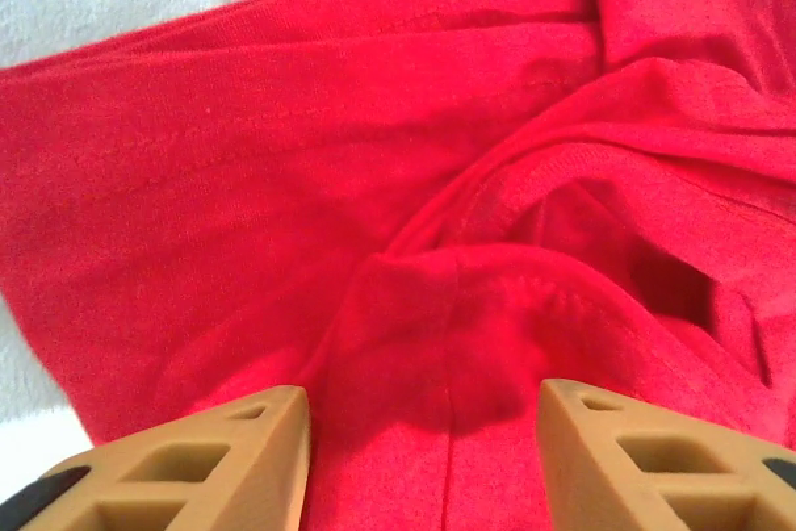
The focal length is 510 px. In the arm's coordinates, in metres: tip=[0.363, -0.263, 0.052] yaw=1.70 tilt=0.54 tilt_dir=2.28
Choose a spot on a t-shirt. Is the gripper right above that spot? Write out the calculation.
T-shirt: at (460, 300)
Going straight down, the gripper lands at: (407, 392)
Gap right in the picture ~ 0.011 m
Gap up in the picture ~ 0.017 m
Picture right, in the arm's axes = (cos(yaw), sin(yaw)) = (cos(1.70), sin(1.70)) = (-0.129, 0.992)
Picture up, in the arm's axes = (-sin(yaw), cos(yaw)) = (-0.992, -0.129)
Move = gap right * picture right + gap up * picture up = 0.011 * (-0.129, 0.992) + 0.017 * (-0.992, -0.129) = (-0.018, 0.009) m
New position = tip + move = (0.363, -0.263) + (-0.018, 0.009) = (0.345, -0.254) m
Distance to move = sqrt((-0.018)**2 + 0.009**2) = 0.02012 m
Lined up (within 0.02 m)? 0.02012 >= 0.02, so no
